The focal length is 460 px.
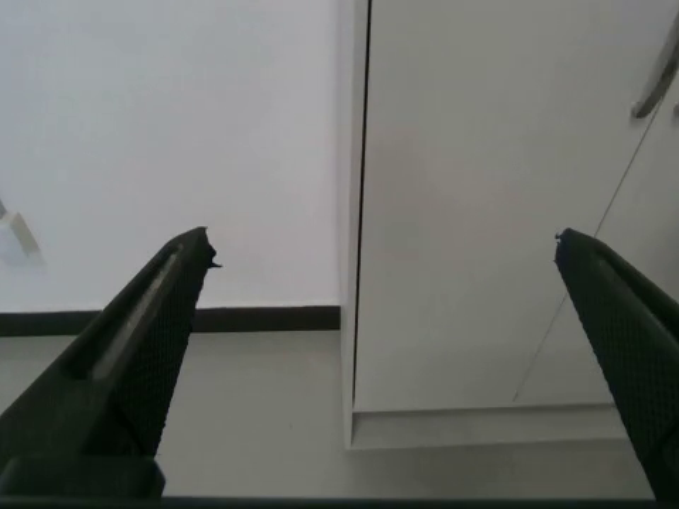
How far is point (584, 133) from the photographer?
1.113ft

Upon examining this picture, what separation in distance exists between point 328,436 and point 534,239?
443mm

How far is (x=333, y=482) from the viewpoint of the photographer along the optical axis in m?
0.64

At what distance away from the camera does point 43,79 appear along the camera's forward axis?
1.725ft

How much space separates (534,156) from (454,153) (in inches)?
2.45

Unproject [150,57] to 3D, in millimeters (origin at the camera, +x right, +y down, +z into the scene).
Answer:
(-209, -218, 517)

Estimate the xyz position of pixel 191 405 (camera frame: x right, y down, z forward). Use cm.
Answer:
(-22.9, 23.3, 71.5)

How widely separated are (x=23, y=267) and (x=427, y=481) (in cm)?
67.0

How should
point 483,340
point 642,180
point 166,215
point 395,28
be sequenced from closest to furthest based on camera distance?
point 395,28, point 642,180, point 483,340, point 166,215

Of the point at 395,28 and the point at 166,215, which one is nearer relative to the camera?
the point at 395,28

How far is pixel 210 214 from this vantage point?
2.127ft

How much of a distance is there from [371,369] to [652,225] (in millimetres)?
312

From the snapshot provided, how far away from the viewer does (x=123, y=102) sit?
54.6 cm

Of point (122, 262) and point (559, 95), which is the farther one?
point (122, 262)

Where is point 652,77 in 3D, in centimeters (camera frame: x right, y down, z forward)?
(21.3, -12.1, 31.1)

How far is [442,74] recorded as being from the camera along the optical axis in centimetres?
30.2

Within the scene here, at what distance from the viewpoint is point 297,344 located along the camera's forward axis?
2.597ft

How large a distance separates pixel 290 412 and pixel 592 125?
1.863ft

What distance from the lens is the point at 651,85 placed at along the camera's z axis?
0.31 metres

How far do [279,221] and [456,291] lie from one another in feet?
1.00

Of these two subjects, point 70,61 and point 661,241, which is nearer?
point 661,241

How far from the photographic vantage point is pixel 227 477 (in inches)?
25.31

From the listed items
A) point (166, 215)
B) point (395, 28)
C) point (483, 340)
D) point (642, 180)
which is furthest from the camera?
point (166, 215)
